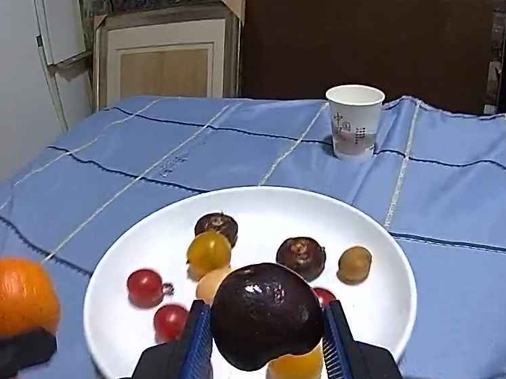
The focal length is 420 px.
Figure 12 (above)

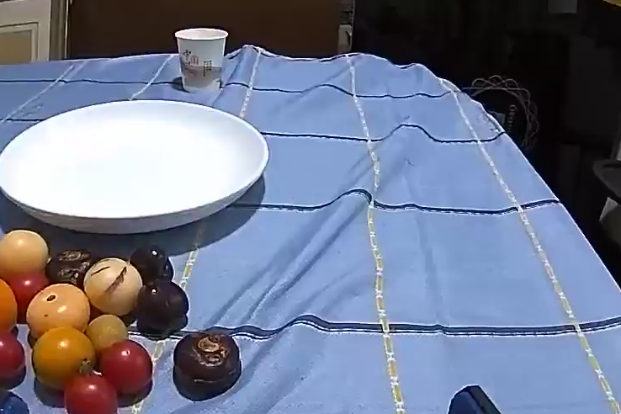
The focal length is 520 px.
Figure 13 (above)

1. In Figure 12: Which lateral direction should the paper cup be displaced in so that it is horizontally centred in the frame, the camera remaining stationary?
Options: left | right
left
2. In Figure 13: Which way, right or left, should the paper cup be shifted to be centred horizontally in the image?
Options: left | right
right
